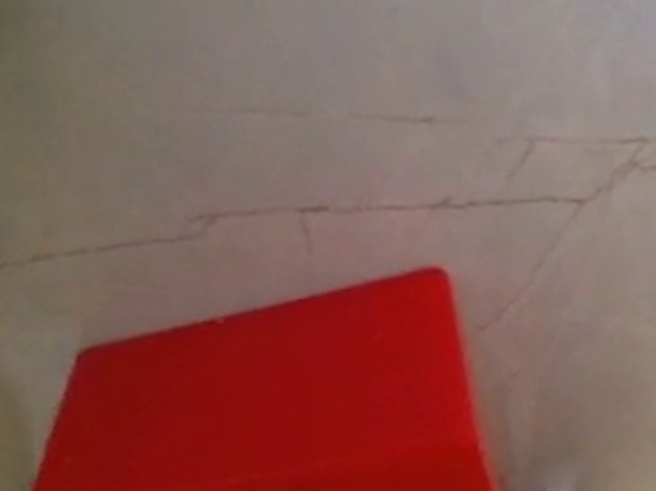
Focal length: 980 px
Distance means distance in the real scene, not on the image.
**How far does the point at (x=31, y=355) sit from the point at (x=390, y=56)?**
approx. 3.9 cm

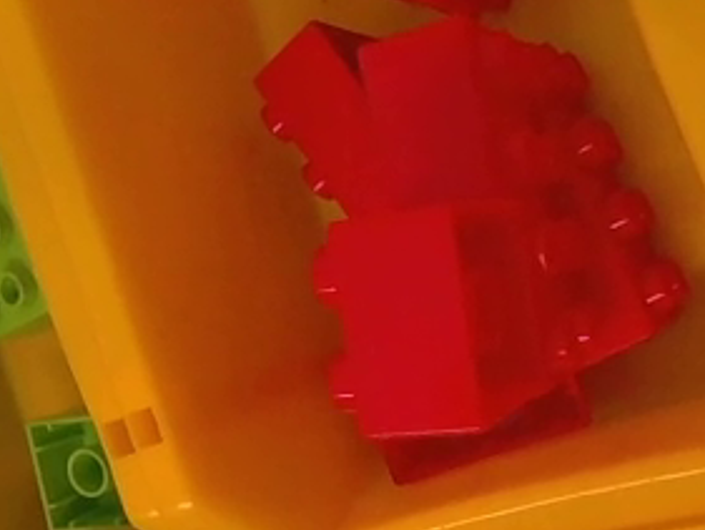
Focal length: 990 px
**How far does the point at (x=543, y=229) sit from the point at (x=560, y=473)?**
approx. 5.1 cm

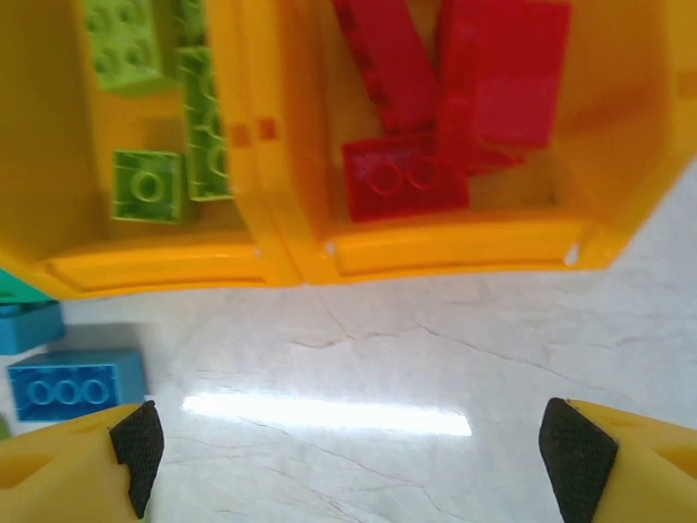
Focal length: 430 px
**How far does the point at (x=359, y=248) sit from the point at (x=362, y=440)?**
approx. 11.5 cm

